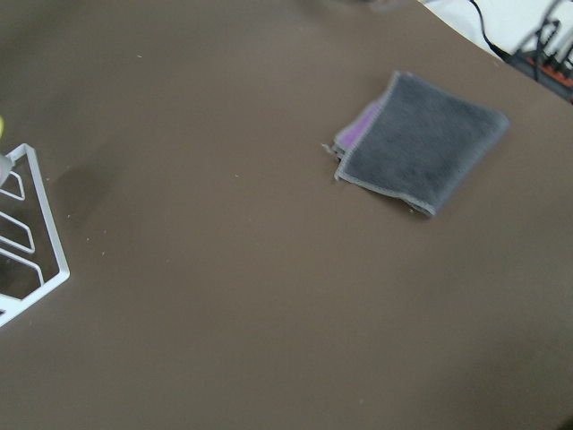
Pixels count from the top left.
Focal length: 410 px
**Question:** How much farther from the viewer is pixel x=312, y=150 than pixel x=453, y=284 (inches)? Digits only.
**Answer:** 3.7

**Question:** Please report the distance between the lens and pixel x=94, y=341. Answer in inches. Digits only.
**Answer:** 16.7

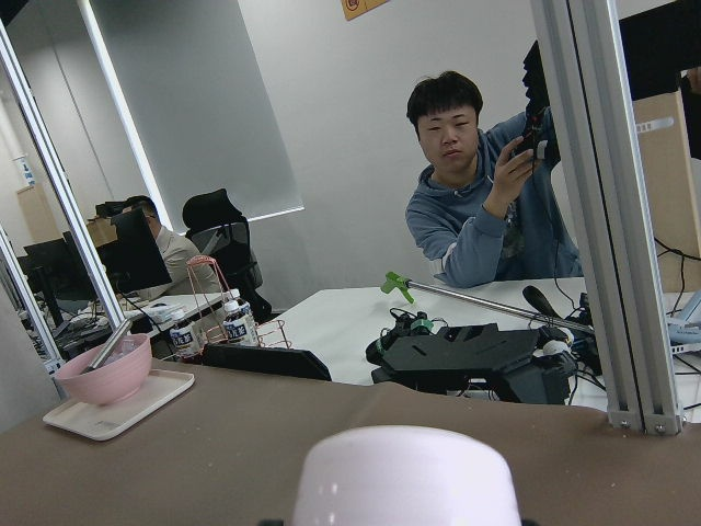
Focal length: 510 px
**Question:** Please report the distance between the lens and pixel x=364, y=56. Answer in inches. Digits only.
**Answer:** 111.5

